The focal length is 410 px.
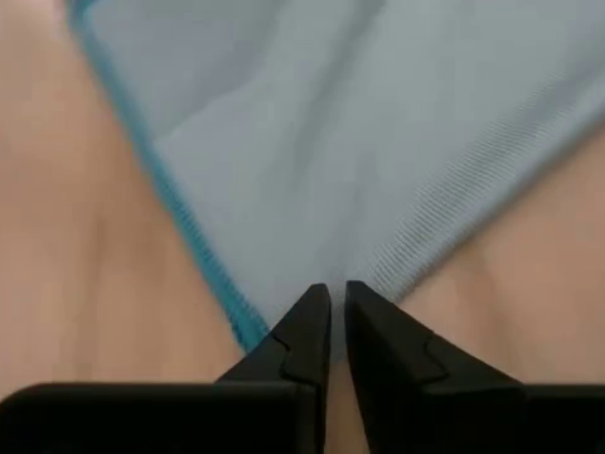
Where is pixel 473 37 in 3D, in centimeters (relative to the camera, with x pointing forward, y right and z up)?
(13.2, 5.5, 6.1)

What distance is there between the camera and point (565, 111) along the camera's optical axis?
0.12m

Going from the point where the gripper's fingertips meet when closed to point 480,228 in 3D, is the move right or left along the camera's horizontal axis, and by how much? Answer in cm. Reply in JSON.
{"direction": "right", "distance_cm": 3.9}

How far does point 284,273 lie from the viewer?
0.373 ft

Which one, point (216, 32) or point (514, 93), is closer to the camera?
point (514, 93)

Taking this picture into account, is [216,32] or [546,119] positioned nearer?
[546,119]

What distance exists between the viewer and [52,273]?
130mm

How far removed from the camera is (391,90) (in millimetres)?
130

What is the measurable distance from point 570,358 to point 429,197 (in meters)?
0.05

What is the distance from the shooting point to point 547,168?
111 millimetres

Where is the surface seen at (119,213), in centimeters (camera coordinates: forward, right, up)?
(13.4, -6.1, 0.4)

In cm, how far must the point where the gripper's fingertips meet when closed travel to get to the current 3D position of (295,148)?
4.9

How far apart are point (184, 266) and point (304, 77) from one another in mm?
75

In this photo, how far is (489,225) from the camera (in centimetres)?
10.8

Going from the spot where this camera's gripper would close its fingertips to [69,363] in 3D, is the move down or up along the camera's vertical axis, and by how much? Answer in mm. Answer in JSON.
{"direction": "down", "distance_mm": 21}

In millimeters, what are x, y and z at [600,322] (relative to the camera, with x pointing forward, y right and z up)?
(94, 68, -22)

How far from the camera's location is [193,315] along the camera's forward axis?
11.4cm

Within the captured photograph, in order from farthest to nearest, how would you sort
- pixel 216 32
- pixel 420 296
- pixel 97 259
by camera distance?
pixel 216 32
pixel 97 259
pixel 420 296

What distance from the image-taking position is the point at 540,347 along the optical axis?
94 mm

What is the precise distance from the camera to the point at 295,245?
0.12m

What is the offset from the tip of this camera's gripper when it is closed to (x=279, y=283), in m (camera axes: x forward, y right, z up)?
(0.004, -0.015, 0.004)

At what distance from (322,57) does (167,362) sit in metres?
0.11

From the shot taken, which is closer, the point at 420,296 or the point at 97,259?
the point at 420,296

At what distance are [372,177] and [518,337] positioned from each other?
0.06 meters

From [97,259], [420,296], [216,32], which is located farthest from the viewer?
[216,32]

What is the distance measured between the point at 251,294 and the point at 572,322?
3.11 inches
